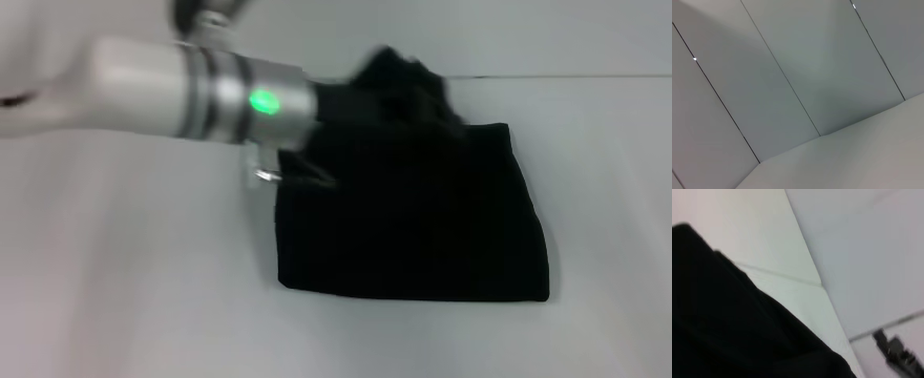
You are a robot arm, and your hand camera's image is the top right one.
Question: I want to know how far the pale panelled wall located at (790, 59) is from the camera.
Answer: 102.0cm

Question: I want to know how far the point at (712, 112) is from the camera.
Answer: 116.9cm

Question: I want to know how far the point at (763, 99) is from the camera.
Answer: 113.7cm

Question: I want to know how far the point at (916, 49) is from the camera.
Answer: 84.4cm

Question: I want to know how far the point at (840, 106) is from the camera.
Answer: 100.5cm

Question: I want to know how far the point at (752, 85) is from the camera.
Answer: 113.2cm

